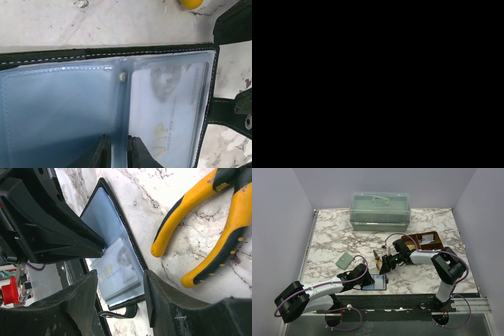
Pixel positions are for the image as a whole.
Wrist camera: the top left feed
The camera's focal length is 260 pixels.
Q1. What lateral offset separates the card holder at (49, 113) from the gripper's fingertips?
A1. 0.031 m to the left, roughly.

